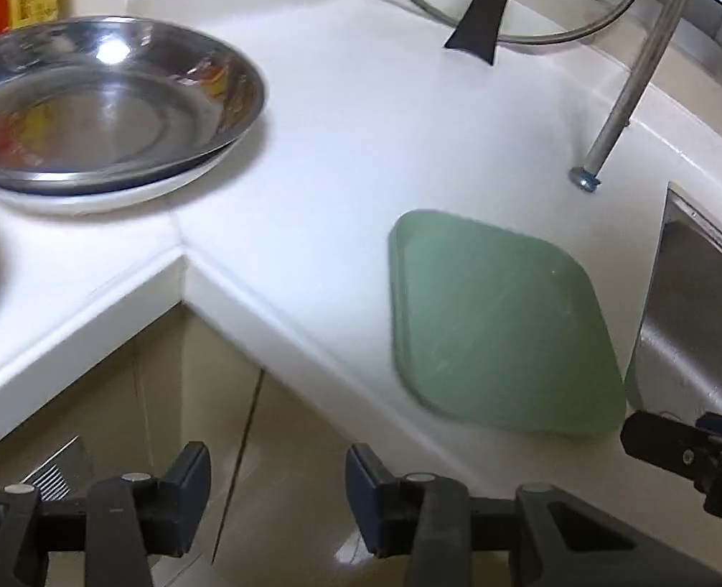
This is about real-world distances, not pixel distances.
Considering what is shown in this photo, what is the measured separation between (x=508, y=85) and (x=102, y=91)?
424 millimetres

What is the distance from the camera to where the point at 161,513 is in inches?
3.56

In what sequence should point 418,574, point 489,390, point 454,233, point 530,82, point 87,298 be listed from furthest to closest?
point 530,82
point 454,233
point 489,390
point 87,298
point 418,574

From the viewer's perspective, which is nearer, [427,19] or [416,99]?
[416,99]

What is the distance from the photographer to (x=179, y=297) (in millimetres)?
281

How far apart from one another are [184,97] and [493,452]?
0.918 ft

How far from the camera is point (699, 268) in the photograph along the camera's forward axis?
0.574 metres

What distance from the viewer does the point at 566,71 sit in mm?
645

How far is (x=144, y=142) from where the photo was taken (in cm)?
28.6

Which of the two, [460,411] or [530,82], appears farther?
[530,82]

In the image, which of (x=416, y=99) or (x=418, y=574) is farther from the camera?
(x=416, y=99)

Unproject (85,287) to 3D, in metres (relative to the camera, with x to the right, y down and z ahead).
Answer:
(-0.131, -0.004, 0.232)

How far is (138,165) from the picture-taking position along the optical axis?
0.232m

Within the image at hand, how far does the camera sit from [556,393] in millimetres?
274

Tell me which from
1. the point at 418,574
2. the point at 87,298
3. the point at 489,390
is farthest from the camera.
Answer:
the point at 489,390

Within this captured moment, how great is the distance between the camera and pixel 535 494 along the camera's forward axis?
0.091 meters

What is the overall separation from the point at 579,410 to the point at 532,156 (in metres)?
0.257

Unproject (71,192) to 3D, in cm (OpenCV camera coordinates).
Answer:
(-13.3, -4.9, 22.0)

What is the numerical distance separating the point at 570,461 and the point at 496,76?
45.3 cm

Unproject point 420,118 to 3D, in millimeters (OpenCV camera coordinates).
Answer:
(52, -145, 430)

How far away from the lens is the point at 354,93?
42.7 cm

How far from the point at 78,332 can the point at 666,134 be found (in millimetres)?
719

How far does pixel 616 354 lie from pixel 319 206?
0.210 m
